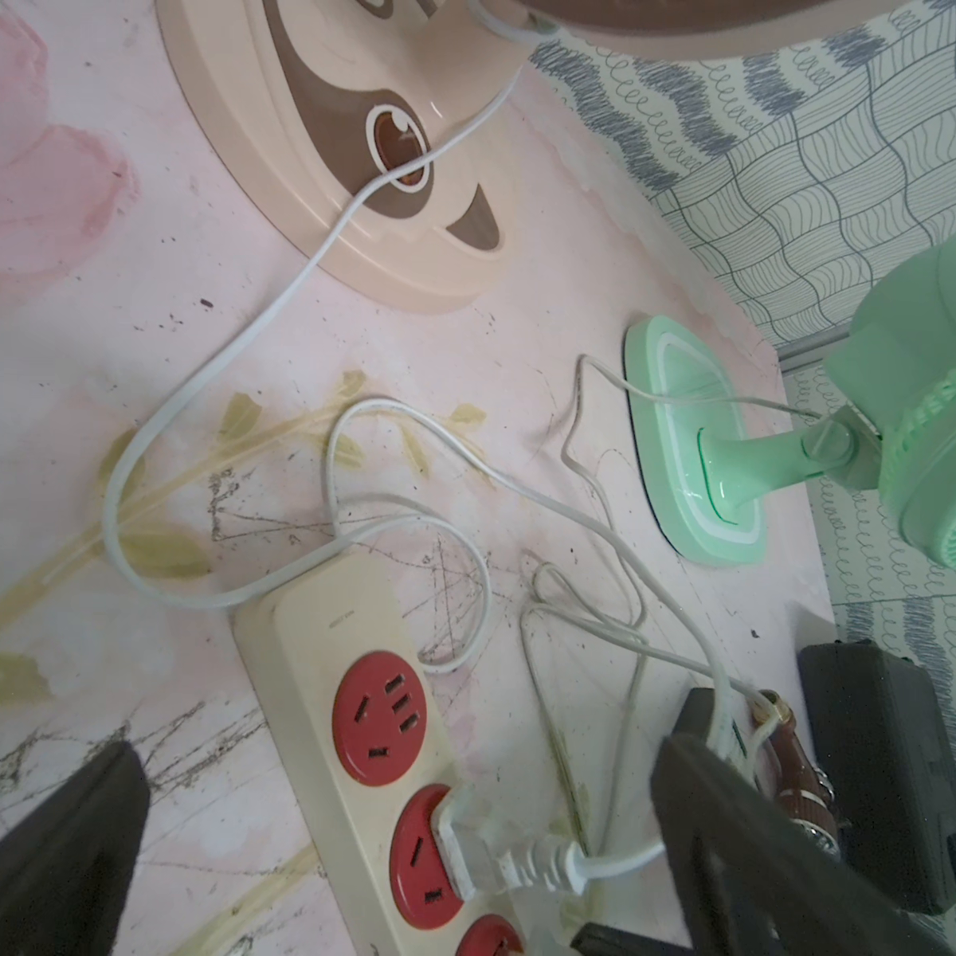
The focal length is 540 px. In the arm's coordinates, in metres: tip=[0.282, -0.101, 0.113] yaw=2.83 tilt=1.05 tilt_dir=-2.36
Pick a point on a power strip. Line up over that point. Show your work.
Power strip: pixel (329, 655)
Going straight down, the gripper lands at: (203, 747)
Gap right in the picture: about 0.025 m
Gap up in the picture: about 0.025 m
Picture right, in the arm's axes = (cos(yaw), sin(yaw)) = (cos(2.83), sin(2.83)) = (-0.952, 0.307)
Picture up, in the arm's axes = (-sin(yaw), cos(yaw)) = (-0.307, -0.952)
Move = gap right * picture right + gap up * picture up = 0.025 * (-0.952, 0.307) + 0.025 * (-0.307, -0.952) = (-0.031, -0.016) m
New position = tip + move = (0.282, -0.101) + (-0.031, -0.016) = (0.251, -0.117) m
Length of the move = sqrt((-0.031)^2 + (-0.016)^2) = 0.035 m
Lined up to begin with (within 0.02 m)? 0.035 >= 0.02, so no
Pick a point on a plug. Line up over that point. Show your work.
Plug: pixel (494, 858)
Going straight down, the gripper lands at: (203, 747)
Gap right in the picture: about 0.071 m
Gap up in the picture: about -0.028 m
Picture right, in the arm's axes = (cos(yaw), sin(yaw)) = (cos(2.83), sin(2.83)) = (-0.952, 0.307)
Picture up, in the arm's axes = (-sin(yaw), cos(yaw)) = (-0.307, -0.952)
Move = gap right * picture right + gap up * picture up = 0.071 * (-0.952, 0.307) + (-0.028) * (-0.307, -0.952) = (-0.059, 0.048) m
New position = tip + move = (0.282, -0.101) + (-0.059, 0.048) = (0.223, -0.053) m
Length of the move = sqrt((-0.059)^2 + 0.048^2) = 0.076 m
Lined up to begin with (within 0.02 m)? 0.076 >= 0.02, so no
